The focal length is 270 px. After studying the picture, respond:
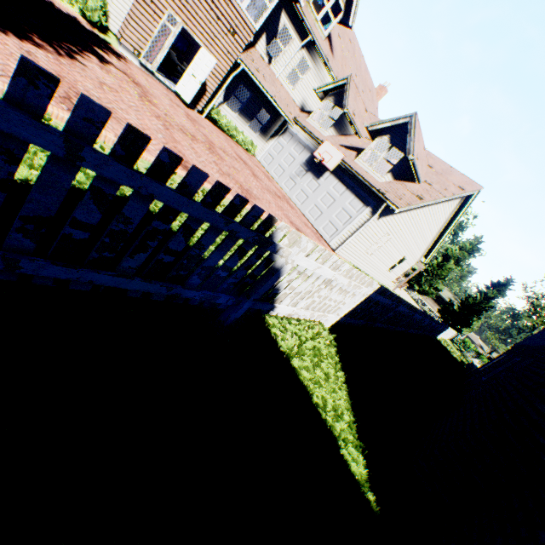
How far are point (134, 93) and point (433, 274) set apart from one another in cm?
4781

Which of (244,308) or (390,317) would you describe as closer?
(244,308)

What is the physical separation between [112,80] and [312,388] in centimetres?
958

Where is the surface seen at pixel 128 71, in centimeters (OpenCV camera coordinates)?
(-521, -723, 983)

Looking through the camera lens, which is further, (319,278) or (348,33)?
(348,33)

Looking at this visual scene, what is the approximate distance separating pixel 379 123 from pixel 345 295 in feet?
41.3

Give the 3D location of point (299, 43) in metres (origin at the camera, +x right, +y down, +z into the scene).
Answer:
(1.49, -12.78, 15.18)

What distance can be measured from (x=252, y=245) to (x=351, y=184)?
13.3m

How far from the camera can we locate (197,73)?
1256 cm

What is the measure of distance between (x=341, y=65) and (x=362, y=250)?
1306cm

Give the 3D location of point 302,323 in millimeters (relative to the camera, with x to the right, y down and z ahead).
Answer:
(533, 893, 4801)

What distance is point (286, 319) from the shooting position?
4.60 meters

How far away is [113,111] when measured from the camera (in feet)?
20.4

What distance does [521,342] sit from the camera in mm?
16016

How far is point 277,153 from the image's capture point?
18.0 m

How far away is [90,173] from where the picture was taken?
3.94m

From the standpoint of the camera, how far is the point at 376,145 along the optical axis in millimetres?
14609

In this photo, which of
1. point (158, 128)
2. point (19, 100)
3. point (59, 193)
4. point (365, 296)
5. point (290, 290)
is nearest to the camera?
point (19, 100)

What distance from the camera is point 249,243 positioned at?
2.50 metres

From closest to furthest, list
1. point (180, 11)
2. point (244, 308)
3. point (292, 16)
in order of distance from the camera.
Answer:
point (244, 308) < point (180, 11) < point (292, 16)

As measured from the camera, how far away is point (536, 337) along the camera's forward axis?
14070mm

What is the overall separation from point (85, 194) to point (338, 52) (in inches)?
881

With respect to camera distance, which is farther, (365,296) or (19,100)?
(365,296)
